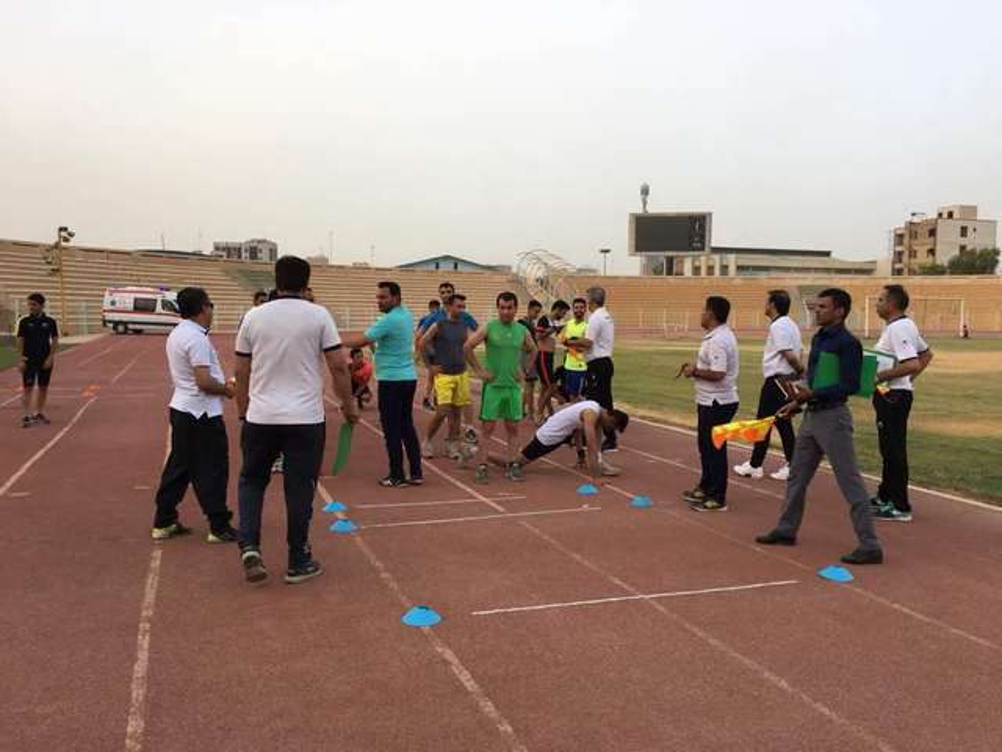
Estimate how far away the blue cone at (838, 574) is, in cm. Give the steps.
Opposite edges: (818, 571), (853, 577)
Physical size: about 23.1 cm
Size in pixels = sqrt((853 - 818)^2 + (577 - 571)^2) = 36 px
Focal length: about 810 px
Depth = focal length * physical size / size in pixels = 810 * 23.1 / 36 = 519.8 cm
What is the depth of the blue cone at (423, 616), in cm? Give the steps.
Opposite edges: (400, 618), (442, 618)
Physical size: about 22.2 cm
Size in pixels = 442 - 400 = 42 px
Depth = focal length * physical size / size in pixels = 810 * 22.2 / 42 = 428.1 cm
